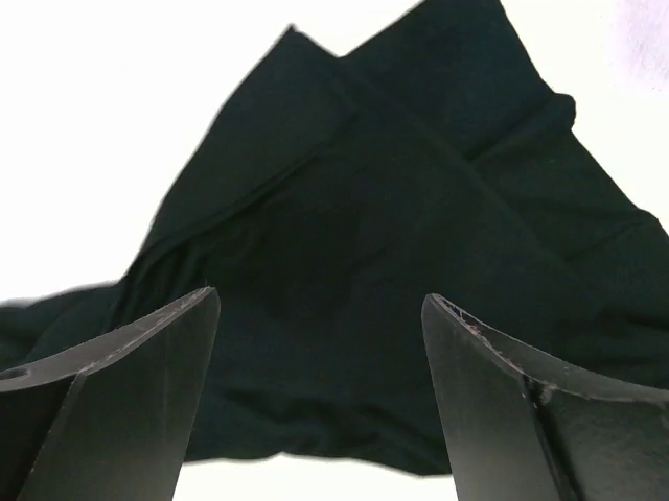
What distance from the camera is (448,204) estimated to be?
254mm

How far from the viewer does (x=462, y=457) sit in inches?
4.09

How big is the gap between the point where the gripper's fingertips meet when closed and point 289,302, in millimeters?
111

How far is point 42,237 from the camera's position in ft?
0.815

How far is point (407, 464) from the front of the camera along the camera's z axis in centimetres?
27.6

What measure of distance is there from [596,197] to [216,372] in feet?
0.875

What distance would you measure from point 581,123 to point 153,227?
271 millimetres

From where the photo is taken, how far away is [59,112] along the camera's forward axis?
24.0cm

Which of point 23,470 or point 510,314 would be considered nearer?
point 23,470

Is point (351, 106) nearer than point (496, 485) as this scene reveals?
No

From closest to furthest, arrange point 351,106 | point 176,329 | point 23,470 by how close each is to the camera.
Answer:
1. point 23,470
2. point 176,329
3. point 351,106

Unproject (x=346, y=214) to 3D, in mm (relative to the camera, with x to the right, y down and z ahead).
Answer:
(9, -25, 252)

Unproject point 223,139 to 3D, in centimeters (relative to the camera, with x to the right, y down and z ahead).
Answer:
(-6.4, -6.8, 24.0)

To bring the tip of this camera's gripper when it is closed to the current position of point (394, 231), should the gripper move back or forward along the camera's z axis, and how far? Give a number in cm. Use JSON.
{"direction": "forward", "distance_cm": 10.5}

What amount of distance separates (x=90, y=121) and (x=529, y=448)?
0.890 ft

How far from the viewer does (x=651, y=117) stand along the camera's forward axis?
259 millimetres

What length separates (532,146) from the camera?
0.253 meters

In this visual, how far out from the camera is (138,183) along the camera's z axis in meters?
0.247

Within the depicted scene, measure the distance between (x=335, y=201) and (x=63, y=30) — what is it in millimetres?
185

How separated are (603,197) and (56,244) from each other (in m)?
0.345

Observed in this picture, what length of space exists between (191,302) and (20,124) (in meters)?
0.201

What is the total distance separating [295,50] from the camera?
9.40 inches

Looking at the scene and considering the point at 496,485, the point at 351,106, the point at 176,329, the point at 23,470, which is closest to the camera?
the point at 23,470

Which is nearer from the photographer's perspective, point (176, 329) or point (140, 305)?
point (176, 329)

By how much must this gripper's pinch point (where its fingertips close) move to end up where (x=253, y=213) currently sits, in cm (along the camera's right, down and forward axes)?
(-4.3, -4.2, 9.9)

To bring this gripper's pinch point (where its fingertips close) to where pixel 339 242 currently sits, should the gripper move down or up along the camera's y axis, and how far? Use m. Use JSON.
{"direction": "up", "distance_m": 0.025}

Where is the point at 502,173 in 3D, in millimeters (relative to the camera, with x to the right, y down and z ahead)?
(105, -50, 253)
